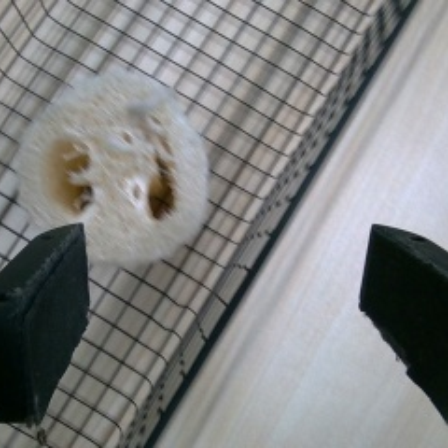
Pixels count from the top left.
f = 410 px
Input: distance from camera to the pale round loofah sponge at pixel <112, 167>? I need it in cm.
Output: 12.7 centimeters
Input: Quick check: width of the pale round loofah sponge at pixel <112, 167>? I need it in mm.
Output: 58 millimeters
